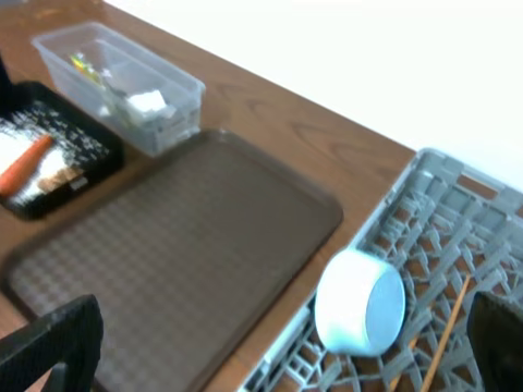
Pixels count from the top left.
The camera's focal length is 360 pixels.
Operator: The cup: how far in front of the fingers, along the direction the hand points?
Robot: 0.205 metres
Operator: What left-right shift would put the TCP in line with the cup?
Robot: right by 0.070 metres
